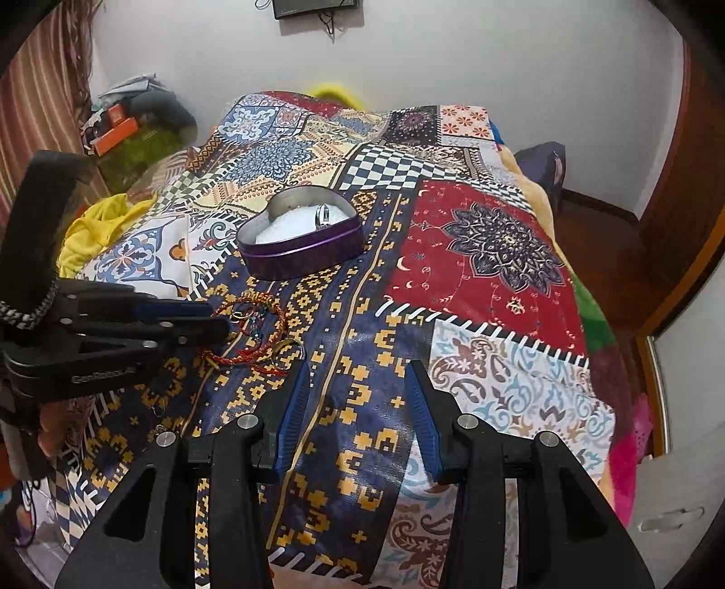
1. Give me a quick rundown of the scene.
Bedroom with a bed under a patchwork-print cover, with an open purple tin and a tangle of red and gold bangles or cords on top. Black gripper fingers with blue pads are in the foreground, and another black gripper or arm comes in from the left. There's a yellow cloth and a pile of stuff by the curtain on the left, plus a brown door frame on the right.
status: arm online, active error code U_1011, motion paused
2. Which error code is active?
U_1011
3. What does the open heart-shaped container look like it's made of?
Metal, looks like.
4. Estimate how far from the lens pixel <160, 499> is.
That's 4.1 centimetres.
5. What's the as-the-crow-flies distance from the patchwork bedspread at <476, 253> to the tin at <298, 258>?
Roughly 13.6 centimetres.
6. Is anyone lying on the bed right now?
No, nobody's on it.
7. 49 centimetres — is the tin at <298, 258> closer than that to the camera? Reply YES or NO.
YES.
